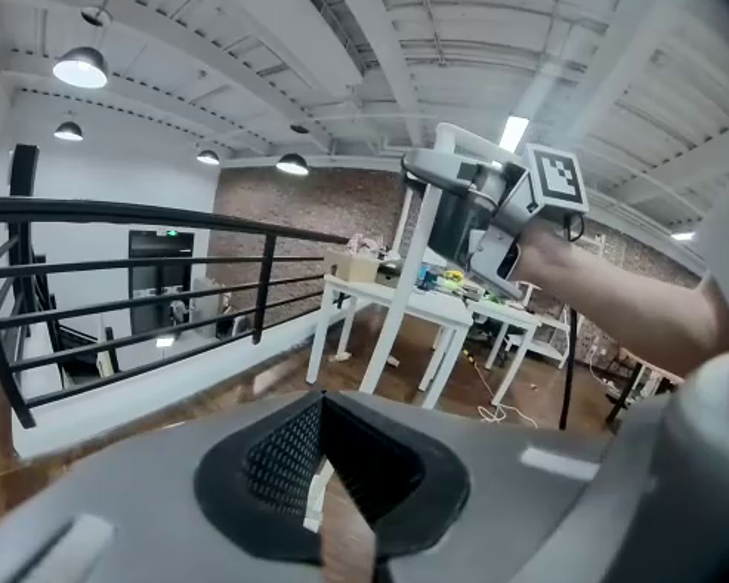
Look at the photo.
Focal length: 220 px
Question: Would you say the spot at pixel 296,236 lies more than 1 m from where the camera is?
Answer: Yes.

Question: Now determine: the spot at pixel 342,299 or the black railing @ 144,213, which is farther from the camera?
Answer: The spot at pixel 342,299.

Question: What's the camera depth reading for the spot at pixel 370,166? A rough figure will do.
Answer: 4.0 m.

